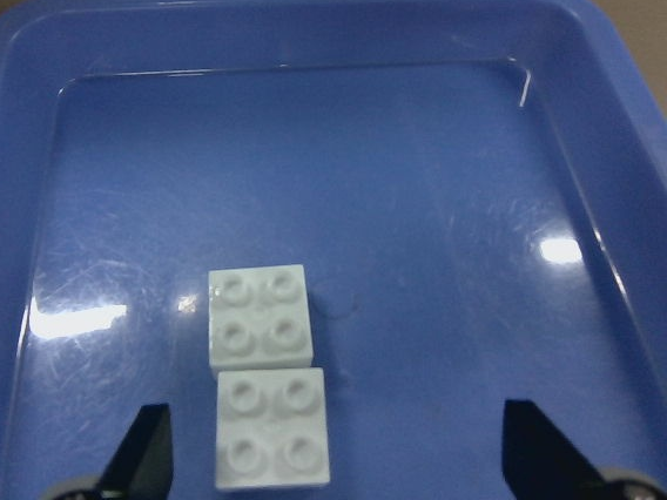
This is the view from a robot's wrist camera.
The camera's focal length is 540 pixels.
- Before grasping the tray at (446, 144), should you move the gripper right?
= Yes
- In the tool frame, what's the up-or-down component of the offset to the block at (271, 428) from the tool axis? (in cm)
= 0.7 down
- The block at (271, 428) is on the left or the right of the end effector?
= left
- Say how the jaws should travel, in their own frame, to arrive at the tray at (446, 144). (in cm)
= 5.9 right, 8.4 up, 10.3 forward
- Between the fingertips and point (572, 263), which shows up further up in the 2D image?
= Point (572, 263)
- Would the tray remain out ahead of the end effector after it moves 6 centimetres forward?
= Yes
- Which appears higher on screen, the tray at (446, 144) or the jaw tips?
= The tray at (446, 144)
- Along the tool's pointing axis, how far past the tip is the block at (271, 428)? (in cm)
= 0.8
